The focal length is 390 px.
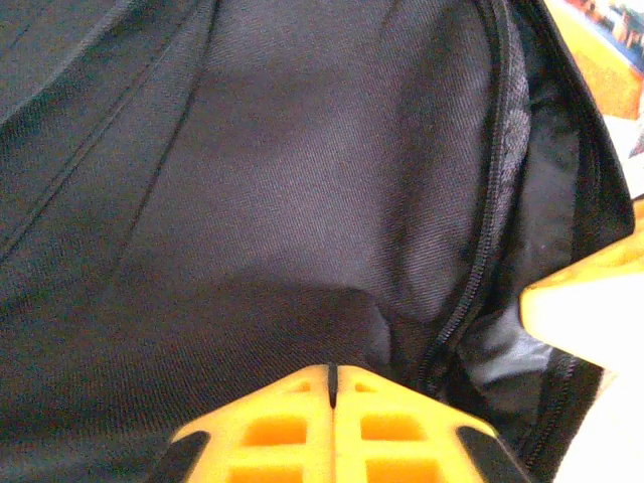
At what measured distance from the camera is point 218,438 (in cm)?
6.2

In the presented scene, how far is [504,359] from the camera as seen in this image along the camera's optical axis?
0.13m

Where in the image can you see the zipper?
[481, 252]

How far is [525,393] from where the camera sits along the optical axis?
0.403ft

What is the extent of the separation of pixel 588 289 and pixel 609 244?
2.5 centimetres

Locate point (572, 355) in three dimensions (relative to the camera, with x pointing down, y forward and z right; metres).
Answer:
(0.035, 0.118, 0.075)

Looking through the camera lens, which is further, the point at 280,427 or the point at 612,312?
the point at 612,312

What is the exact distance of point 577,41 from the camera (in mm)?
293

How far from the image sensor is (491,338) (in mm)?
128

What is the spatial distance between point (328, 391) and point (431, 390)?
0.07m

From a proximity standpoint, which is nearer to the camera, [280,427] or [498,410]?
[280,427]

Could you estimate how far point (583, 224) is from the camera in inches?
4.92

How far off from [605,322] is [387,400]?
0.230 feet

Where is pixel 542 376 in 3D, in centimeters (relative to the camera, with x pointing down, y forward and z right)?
(4.3, 12.3, 6.9)

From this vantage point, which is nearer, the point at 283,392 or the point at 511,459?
the point at 511,459

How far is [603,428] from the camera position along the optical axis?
9.48 inches

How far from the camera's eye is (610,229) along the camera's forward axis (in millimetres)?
120
